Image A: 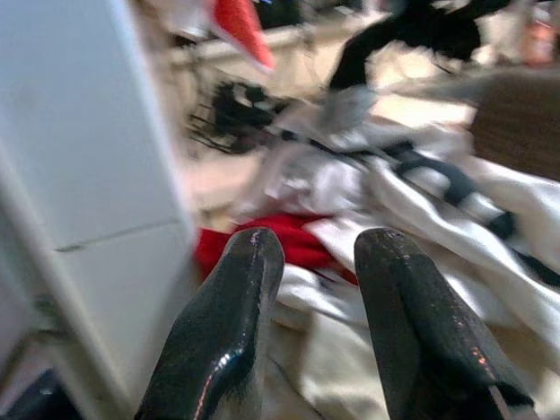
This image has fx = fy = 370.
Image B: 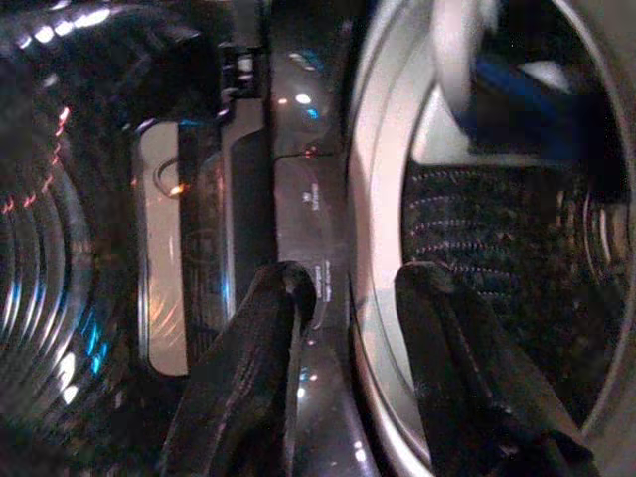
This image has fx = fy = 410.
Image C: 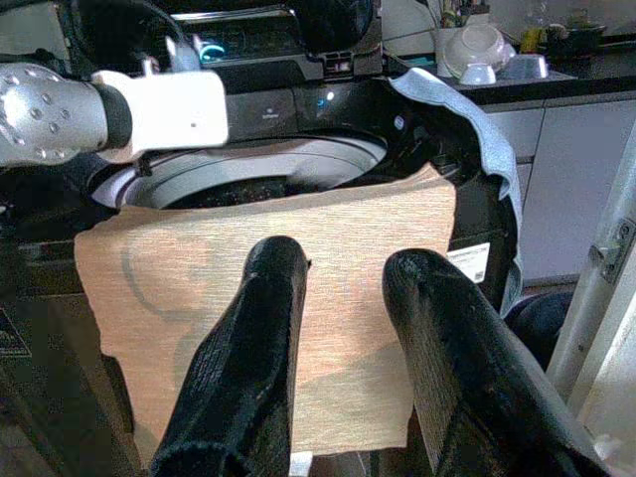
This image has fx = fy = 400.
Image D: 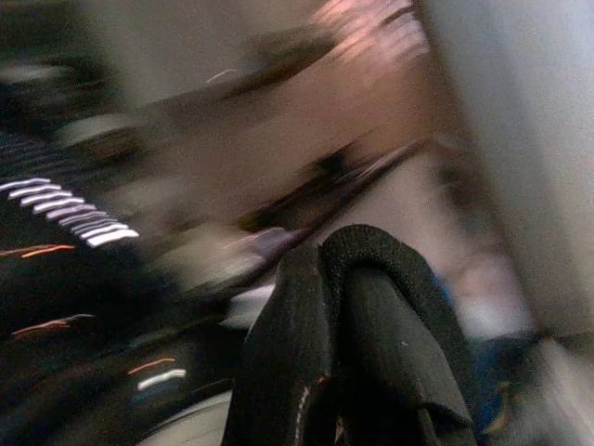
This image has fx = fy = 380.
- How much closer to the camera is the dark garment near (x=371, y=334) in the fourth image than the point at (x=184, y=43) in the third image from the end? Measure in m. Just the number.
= 0.292
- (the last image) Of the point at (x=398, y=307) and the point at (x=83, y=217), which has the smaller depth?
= point at (x=398, y=307)
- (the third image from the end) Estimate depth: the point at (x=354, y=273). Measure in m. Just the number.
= 0.486
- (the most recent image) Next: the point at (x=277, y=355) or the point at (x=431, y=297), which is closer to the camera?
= point at (x=277, y=355)
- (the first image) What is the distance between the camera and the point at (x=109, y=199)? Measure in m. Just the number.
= 0.335
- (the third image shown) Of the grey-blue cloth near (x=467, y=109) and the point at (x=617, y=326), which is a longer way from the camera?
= grey-blue cloth near (x=467, y=109)
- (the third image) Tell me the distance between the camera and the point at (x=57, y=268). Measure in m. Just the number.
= 0.364
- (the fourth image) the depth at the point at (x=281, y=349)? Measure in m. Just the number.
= 0.060
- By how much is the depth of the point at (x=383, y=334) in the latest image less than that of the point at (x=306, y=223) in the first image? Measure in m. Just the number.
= 0.262
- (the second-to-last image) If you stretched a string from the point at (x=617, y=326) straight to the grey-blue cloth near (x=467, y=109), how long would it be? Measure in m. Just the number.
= 0.253
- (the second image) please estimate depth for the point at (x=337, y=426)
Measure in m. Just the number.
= 0.434
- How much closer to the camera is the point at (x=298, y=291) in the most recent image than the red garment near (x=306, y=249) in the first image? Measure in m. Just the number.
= 0.210
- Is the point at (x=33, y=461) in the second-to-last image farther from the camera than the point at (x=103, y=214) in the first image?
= Yes.
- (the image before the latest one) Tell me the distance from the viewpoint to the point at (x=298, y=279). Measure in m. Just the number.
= 0.089
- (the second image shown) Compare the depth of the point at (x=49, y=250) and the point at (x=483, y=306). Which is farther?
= point at (x=49, y=250)
